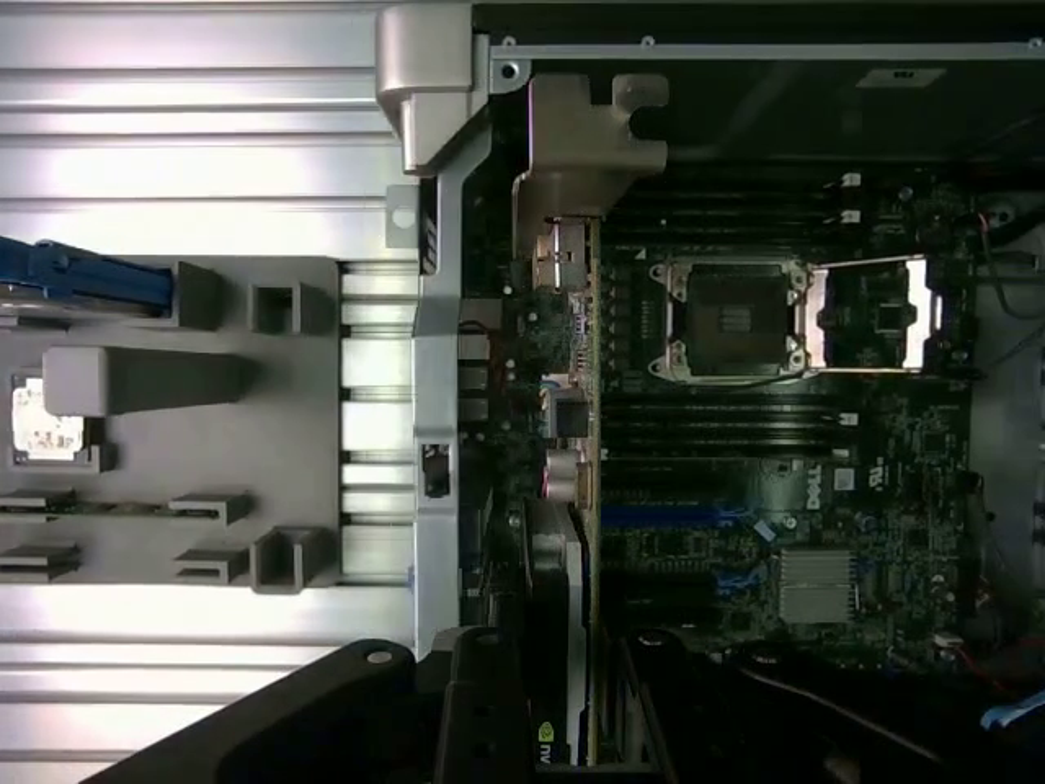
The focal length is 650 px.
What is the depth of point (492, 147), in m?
0.25
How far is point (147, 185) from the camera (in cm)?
40.2
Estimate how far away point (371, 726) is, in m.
0.09
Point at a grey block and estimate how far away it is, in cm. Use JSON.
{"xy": [88, 379], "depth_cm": 26.1}
